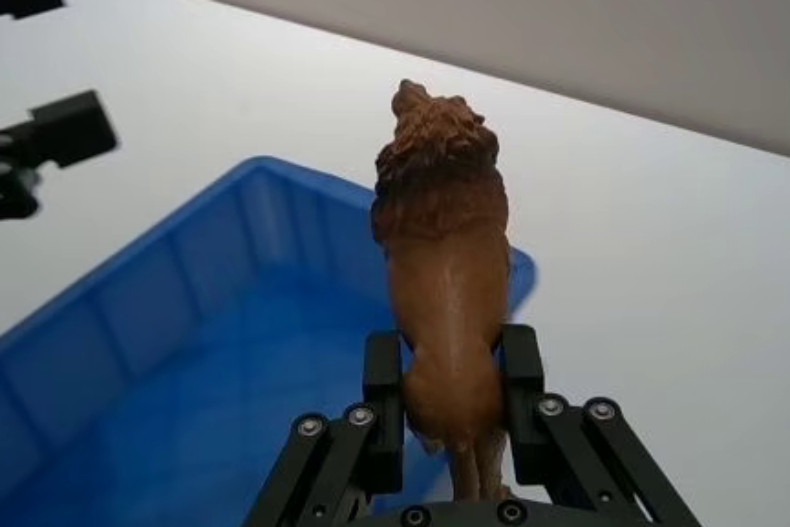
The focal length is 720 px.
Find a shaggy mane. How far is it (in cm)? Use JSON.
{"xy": [437, 158], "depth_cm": 17.0}
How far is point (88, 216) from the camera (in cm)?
48.1
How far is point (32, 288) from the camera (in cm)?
42.8
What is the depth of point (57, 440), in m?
0.33
